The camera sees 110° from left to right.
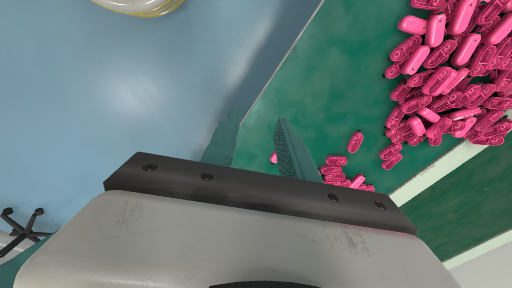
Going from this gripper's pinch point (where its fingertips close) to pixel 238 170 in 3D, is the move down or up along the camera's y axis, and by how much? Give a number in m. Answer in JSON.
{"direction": "down", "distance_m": 0.031}

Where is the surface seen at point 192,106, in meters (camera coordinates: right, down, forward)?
(-0.379, -0.224, 1.089)

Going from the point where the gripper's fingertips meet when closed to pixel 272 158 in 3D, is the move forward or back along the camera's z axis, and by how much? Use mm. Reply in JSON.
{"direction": "forward", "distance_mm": 170}

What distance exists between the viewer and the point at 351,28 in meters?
0.261

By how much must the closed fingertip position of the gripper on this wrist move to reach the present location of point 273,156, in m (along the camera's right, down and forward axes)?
(0.032, 0.044, 0.169)

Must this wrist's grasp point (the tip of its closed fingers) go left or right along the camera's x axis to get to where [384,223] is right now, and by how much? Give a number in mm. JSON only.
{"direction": "right", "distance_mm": 45}

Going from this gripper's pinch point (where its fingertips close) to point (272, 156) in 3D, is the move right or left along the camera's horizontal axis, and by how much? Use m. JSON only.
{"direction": "right", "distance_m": 0.030}

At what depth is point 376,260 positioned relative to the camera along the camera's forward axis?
2.04 inches

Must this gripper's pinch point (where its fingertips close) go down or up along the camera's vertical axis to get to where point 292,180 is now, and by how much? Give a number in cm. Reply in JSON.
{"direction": "down", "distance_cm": 3.5}

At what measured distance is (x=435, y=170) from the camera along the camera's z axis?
0.373 meters

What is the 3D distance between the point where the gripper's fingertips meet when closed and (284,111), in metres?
0.149

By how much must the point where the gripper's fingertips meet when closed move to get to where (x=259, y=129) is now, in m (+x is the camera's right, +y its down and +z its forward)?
(0.005, -0.007, 0.153)

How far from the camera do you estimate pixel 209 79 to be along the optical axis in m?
1.014

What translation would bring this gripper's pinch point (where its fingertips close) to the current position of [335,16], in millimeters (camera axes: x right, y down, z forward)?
(109, -158, 70)

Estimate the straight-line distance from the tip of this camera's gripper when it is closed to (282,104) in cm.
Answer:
14.6

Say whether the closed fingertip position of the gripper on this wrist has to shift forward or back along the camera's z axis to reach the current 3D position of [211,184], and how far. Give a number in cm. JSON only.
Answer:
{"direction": "back", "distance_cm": 11.9}
